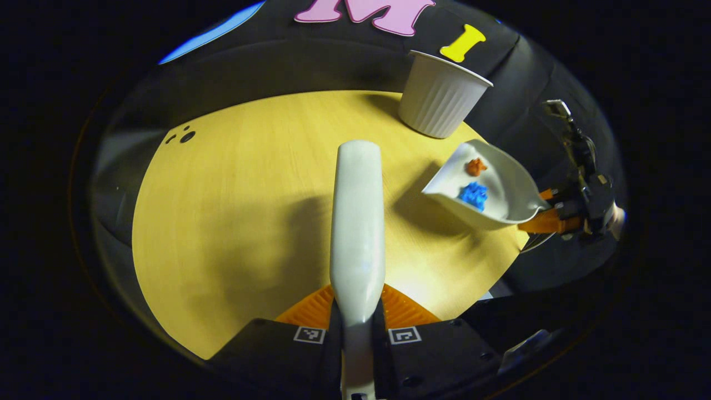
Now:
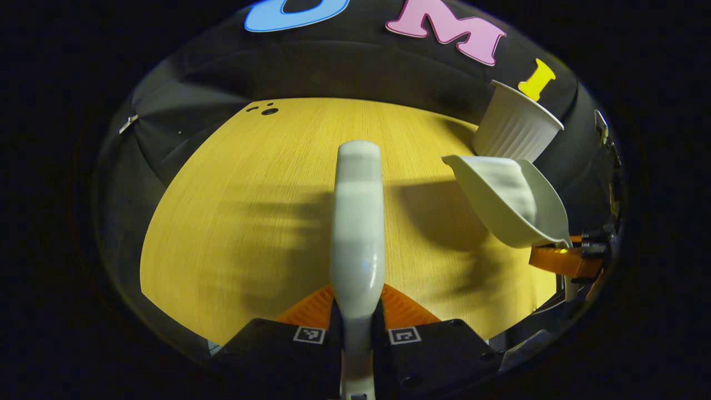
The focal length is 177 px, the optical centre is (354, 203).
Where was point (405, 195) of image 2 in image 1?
hidden
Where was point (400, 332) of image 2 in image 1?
on the gripper
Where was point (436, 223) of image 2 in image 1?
hidden
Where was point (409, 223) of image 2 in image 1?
hidden
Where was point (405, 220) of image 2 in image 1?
hidden
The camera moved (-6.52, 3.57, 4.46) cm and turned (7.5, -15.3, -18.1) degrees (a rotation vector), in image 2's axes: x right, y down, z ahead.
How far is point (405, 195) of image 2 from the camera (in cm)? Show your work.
Match in image 1: hidden, so can't triangulate
Depth: about 26.5 cm
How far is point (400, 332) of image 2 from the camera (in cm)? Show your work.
Match in image 1: it moves with the camera, so can't triangulate
Depth: about 6.4 cm
